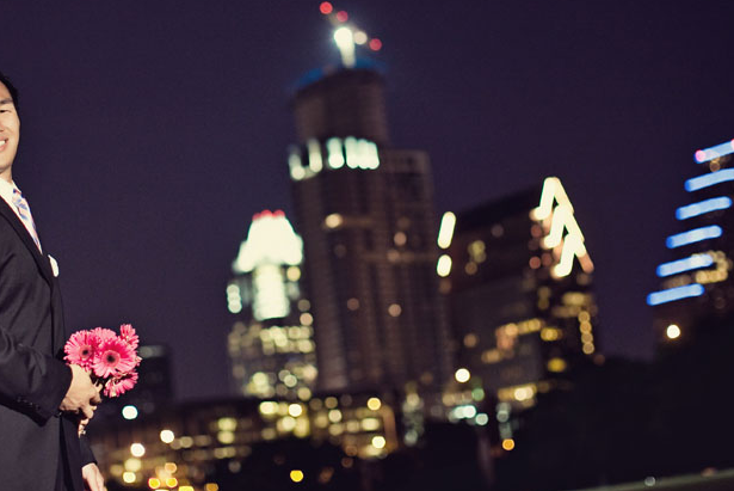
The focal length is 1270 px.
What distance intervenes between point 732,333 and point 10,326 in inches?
1834

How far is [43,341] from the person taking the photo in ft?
11.6

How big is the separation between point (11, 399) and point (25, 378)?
0.28 feet

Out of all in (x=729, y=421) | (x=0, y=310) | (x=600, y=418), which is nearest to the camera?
(x=0, y=310)

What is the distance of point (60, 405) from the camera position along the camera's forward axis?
346 centimetres

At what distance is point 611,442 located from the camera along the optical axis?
5317 cm

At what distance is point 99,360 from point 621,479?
152ft

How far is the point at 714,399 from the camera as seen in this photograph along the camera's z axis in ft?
149

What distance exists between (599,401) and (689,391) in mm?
9195

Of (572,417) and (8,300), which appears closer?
(8,300)

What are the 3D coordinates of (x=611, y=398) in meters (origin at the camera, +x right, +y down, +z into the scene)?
(10.41, 6.50, 54.79)

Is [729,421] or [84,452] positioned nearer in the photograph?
[84,452]

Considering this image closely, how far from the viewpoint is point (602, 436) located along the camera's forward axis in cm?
5473

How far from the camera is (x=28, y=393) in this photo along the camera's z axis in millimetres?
3309

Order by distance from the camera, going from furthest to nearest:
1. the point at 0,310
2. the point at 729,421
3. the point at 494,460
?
the point at 494,460, the point at 729,421, the point at 0,310

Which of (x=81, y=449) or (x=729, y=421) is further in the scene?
(x=729, y=421)

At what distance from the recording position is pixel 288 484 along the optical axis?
7627 cm

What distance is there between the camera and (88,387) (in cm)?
355

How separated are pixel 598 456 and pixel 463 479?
25197 mm

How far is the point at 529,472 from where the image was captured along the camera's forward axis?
6065 cm

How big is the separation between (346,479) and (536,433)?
20.7 m

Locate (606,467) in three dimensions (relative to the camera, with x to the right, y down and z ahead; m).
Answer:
(9.65, 8.94, 51.92)

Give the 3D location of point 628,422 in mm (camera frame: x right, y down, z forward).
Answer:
(10564, 7140, 52126)
